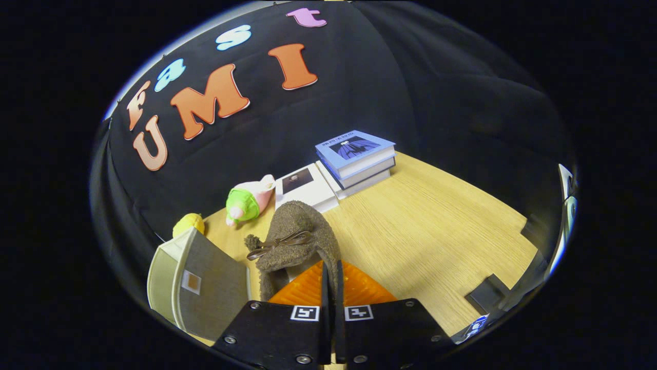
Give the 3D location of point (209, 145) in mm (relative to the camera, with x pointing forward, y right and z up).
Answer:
(576, -552, 236)

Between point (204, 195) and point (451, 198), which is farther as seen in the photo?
point (204, 195)

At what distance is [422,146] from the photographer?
2.553 ft

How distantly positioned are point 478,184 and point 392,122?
0.567 meters

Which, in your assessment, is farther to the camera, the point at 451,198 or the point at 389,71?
the point at 389,71

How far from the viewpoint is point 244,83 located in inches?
19.54

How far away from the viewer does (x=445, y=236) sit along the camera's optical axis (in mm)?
239

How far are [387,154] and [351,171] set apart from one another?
103mm

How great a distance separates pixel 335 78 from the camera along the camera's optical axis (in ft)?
2.023

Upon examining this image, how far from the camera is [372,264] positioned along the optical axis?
251 mm

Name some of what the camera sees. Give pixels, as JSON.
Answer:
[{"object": "storage box", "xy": [200, 280]}]

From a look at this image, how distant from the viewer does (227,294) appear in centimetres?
18.4

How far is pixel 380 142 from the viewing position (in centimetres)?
41.3

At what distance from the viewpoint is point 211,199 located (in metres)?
0.691

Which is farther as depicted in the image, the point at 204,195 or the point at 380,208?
the point at 204,195

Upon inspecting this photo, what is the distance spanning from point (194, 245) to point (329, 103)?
77.6cm

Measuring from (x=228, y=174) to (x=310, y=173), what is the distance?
0.436 meters

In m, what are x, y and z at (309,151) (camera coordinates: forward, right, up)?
(0.767, -0.111, 0.218)
